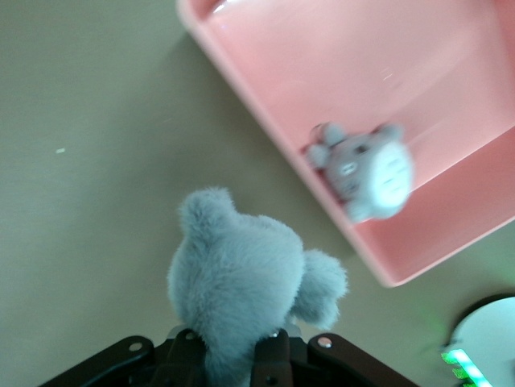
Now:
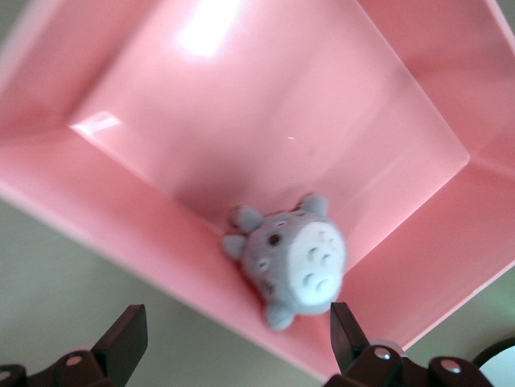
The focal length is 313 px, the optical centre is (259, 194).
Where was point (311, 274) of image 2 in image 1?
[390, 180]
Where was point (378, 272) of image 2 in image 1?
[425, 203]
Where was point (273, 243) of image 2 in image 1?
[360, 152]
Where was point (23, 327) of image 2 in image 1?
[115, 200]
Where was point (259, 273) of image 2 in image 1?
[343, 176]
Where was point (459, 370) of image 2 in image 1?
on the gripper
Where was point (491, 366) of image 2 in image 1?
[484, 311]
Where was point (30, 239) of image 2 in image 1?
[145, 116]
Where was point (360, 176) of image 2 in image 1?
[430, 117]
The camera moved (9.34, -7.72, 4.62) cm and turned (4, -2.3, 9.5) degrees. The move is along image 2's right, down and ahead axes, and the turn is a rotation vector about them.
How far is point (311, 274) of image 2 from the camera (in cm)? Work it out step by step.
Match in image 1: (390, 180)
Lens distortion: small
With the camera's turn undone = (390, 180) rotated by (-4, 2.3, -9.5) degrees = (402, 179)
Disparity in y = 179 − 274 = -95 px
Pixels from centre = 179 − 194 = -15 px
Depth = (focal length × move down − pixels from centre × move ahead) ÷ disparity = (313 × (-7.72) − (-15) × 4.62) ÷ (-95) = (-2416.36 − (-69.3)) ÷ (-95) = -2347.06 ÷ (-95) = 24.7 cm
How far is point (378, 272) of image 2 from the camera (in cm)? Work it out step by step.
Match in image 1: (425, 203)
Lens distortion: small
With the camera's turn undone = (425, 203) rotated by (-4, 2.3, -9.5) degrees = (443, 196)
Disparity in y = 196 − 272 = -76 px
Pixels from centre = 196 − 194 = 2 px
Depth = (focal length × move down − pixels from centre × move ahead) ÷ disparity = (313 × (-7.72) − 2 × 4.62) ÷ (-76) = (-2416.36 − 9.24) ÷ (-76) = -2425.6 ÷ (-76) = 31.9 cm
